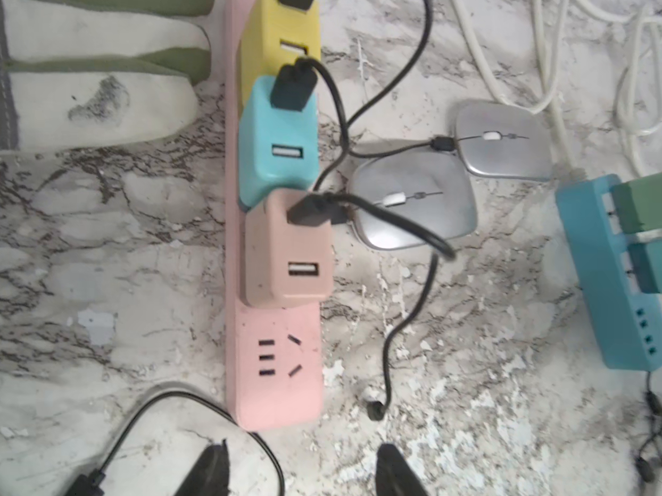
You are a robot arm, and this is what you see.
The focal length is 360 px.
If the gripper moved a little to the left in this view, would it get closer to the blue power strip @ (x=609, y=271)?
No.
If I poke the left side of the blue power strip @ (x=609, y=271), as seen in the image, does it move closer to the pink power strip @ (x=273, y=367)?
No.
Does the blue power strip @ (x=609, y=271) fail to be nearer the camera than the pink power strip @ (x=273, y=367)?
Yes.
